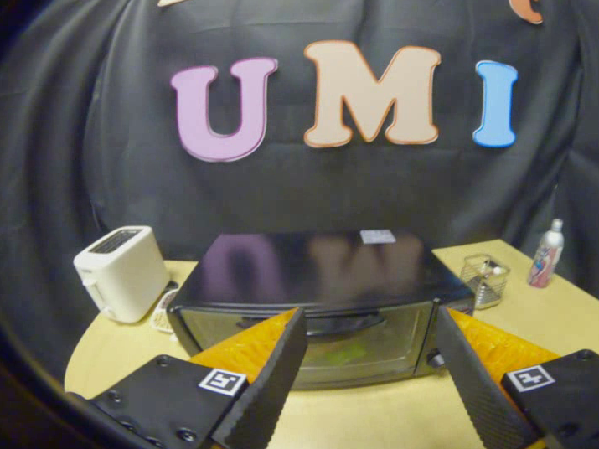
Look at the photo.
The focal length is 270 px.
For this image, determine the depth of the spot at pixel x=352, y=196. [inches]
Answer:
Looks like 27.9in.
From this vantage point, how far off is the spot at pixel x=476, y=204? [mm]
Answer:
Looks like 706mm.
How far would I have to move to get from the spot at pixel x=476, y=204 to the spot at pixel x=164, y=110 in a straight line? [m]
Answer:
Roughly 0.975m.
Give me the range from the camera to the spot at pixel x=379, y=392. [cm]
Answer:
The camera is 31.1cm from the spot at pixel x=379, y=392.
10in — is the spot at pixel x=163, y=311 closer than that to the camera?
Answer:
no
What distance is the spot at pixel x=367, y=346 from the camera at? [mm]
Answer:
277mm from the camera.
